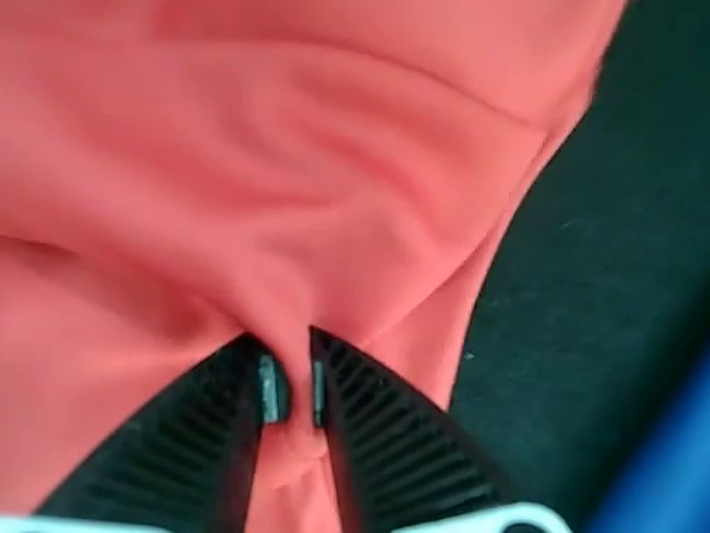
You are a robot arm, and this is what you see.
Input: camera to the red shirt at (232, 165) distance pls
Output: Its depth is about 13.9 cm.
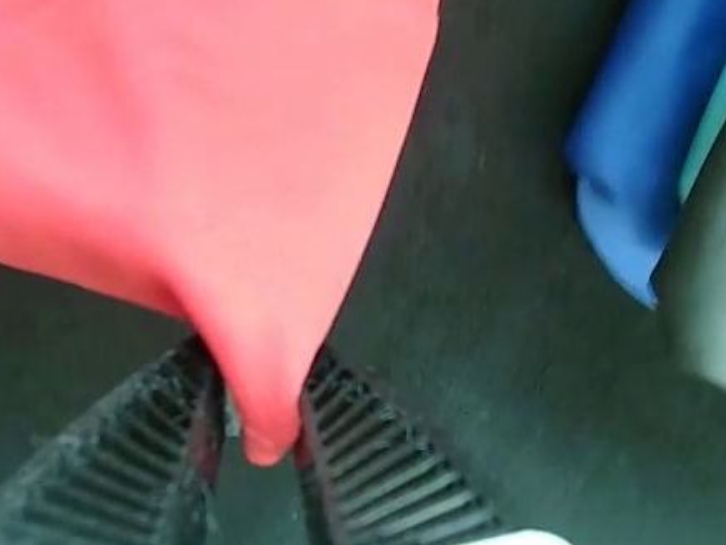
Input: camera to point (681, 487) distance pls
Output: Its depth is about 26.2 cm.
